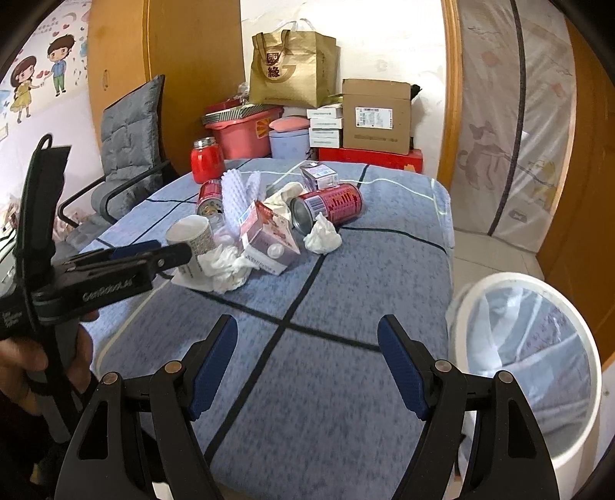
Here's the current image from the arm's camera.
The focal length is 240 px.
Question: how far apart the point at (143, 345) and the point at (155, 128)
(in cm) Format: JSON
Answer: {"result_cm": 62.9}

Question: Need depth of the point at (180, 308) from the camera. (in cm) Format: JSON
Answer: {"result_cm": 20.9}

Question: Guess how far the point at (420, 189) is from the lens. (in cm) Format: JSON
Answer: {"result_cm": 40.2}

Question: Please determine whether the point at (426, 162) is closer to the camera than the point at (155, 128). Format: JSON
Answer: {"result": false}

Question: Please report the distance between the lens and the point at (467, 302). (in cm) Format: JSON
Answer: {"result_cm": 19.2}

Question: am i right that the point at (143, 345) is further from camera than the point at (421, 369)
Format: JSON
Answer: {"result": true}

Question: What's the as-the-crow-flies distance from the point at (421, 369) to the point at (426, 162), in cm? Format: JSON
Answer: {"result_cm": 100.4}

